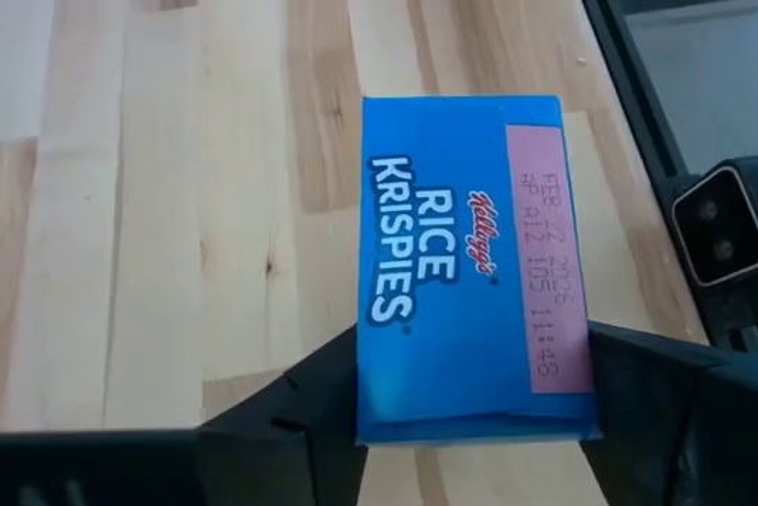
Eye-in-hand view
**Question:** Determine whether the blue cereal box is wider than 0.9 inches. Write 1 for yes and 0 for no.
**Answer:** 1

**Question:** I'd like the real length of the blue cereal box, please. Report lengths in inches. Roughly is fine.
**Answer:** 3

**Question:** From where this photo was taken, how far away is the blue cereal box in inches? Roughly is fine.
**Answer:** 3

